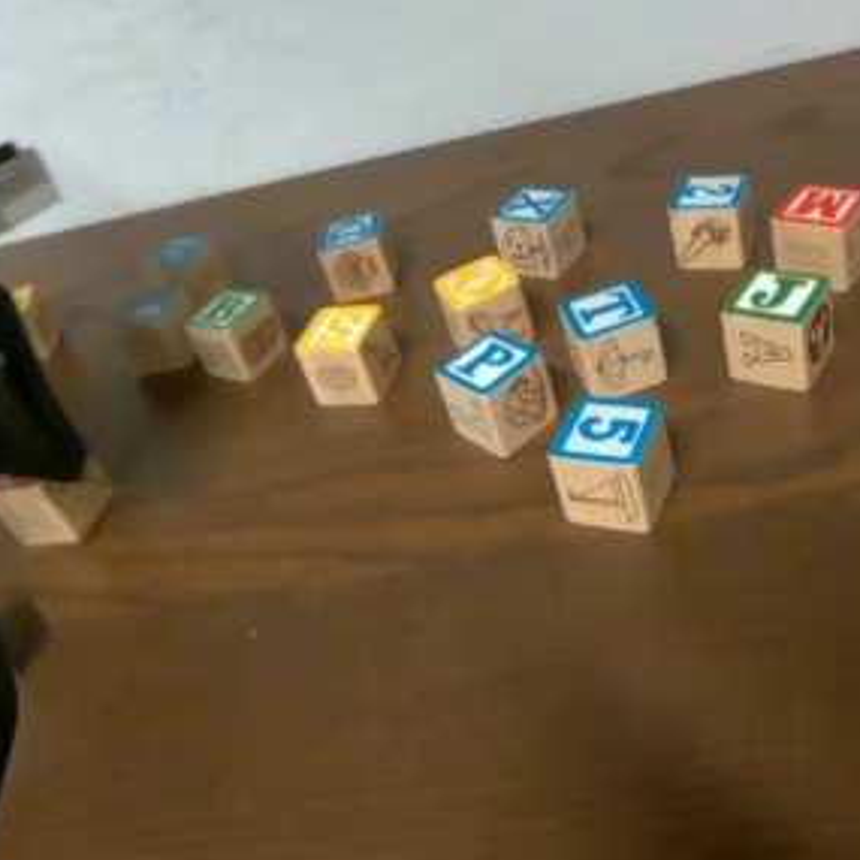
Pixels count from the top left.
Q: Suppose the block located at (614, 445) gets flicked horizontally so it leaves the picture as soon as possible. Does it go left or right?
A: right
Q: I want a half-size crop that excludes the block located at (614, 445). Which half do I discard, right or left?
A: right
